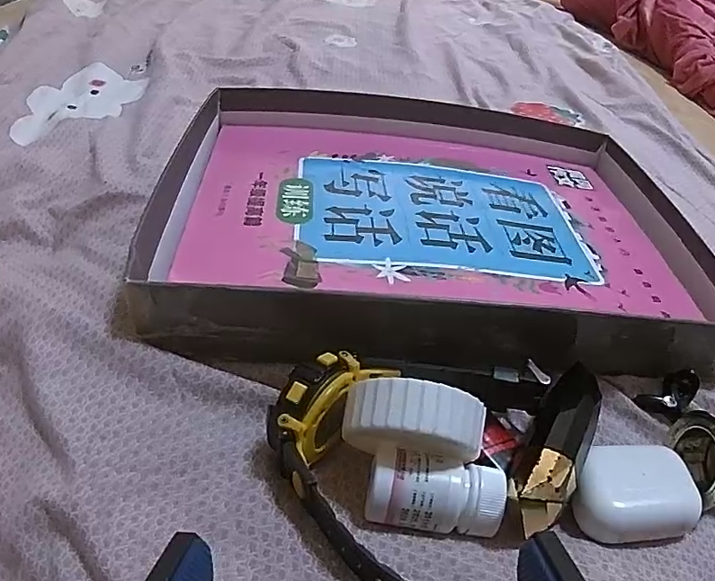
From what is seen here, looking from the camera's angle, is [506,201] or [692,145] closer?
[506,201]

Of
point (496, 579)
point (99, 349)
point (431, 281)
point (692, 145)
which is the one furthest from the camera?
point (692, 145)

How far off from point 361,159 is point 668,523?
0.278 m

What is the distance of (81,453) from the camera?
17.0cm

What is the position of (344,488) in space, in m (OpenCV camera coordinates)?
(-0.005, 0.068, 0.182)

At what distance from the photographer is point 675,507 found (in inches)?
6.97

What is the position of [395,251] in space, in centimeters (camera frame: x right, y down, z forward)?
(1.9, -2.0, 27.8)

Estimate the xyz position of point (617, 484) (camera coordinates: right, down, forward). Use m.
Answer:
(0.099, 0.070, 0.183)

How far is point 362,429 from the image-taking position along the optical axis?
174 mm

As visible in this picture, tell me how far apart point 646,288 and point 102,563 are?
0.297 m

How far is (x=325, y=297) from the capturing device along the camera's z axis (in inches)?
7.94

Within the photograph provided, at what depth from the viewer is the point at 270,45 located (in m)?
0.534

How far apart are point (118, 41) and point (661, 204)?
20.94 inches

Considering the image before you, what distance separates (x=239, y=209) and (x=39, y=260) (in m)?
0.112

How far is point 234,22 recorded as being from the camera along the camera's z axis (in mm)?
587

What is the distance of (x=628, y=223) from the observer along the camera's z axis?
1.131 ft

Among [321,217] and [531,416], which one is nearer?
[531,416]

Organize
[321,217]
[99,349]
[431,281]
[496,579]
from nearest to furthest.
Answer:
[496,579], [99,349], [431,281], [321,217]

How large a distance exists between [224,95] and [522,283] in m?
0.242

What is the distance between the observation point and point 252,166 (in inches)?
13.14

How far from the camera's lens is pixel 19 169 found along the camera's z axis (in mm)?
312

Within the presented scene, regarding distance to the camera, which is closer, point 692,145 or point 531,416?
point 531,416

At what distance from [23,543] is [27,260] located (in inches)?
6.57
